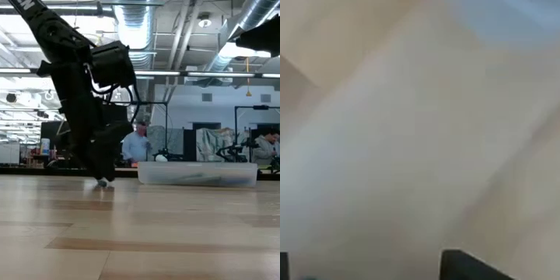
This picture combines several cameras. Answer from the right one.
Q: Estimate depth: pixel x=508, y=223.
A: 12.3 cm B: 24.0 cm
A: A: 12.3 cm
Q: Find out if pixel x=437, y=104 is farther than 10 cm from the camera
A: Yes B: No
A: A: Yes
Q: What's the as-the-crow-flies distance from pixel x=414, y=173 to pixel x=508, y=223?
A: 2.6 cm B: 1.5 cm
A: A: 2.6 cm
Q: How far does pixel x=374, y=69 sit from pixel x=456, y=91, in centimetres?
A: 2.2 cm
Q: What is the depth value of pixel x=456, y=91?
A: 12.8 cm B: 6.3 cm
A: A: 12.8 cm
Q: Pixel x=414, y=173 — depth?
A: 4.8 cm B: 3.1 cm C: 12.1 cm D: 7.7 cm
A: C: 12.1 cm
Q: Camera-to-pixel x=320, y=73 range?
A: 8.6 cm B: 12.2 cm
A: B: 12.2 cm
Q: Please compute the straight-line distance between pixel x=428, y=107 and pixel x=320, y=73.
A: 2.9 cm B: 5.9 cm C: 11.8 cm
A: A: 2.9 cm
